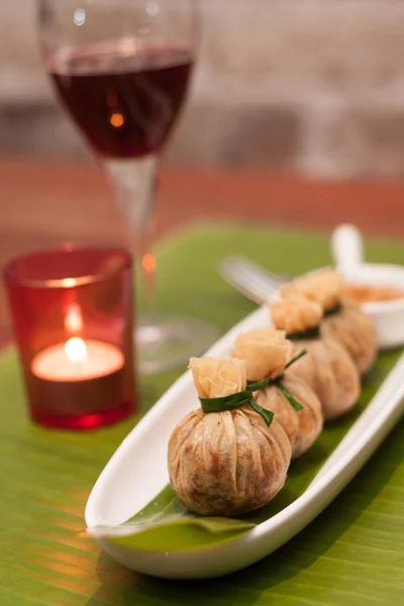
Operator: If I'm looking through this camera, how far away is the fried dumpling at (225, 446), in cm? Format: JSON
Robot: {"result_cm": 49.9}
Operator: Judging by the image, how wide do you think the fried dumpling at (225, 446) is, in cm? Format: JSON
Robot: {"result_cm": 4.4}
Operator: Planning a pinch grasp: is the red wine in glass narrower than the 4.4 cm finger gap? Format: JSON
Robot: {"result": false}
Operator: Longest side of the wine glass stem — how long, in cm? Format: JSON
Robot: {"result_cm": 8.1}
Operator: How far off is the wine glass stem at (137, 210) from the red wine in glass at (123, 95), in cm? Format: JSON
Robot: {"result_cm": 7.6}
